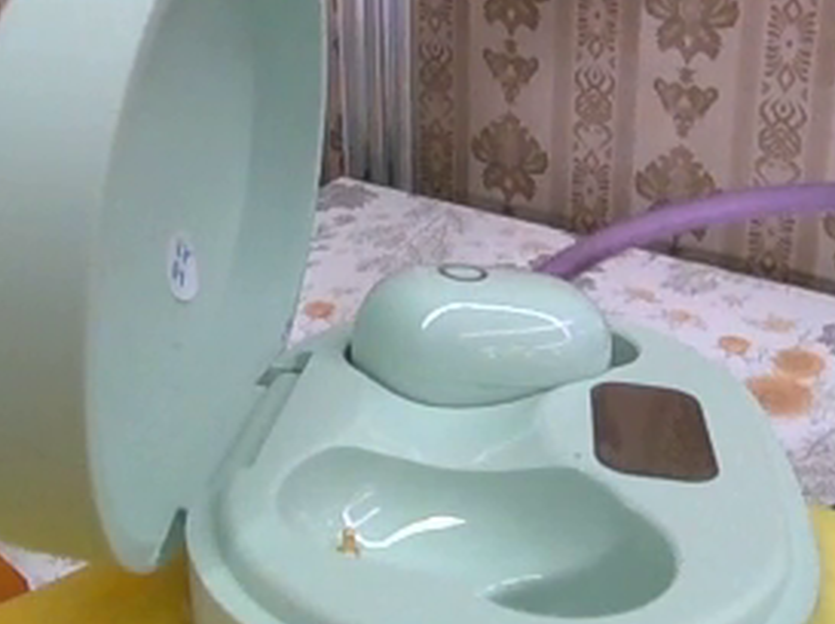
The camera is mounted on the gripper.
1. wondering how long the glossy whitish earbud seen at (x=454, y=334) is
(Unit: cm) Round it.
I'd put the glossy whitish earbud seen at (x=454, y=334) at 2 cm.
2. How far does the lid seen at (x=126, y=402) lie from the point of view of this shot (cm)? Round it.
About 8 cm from the camera.
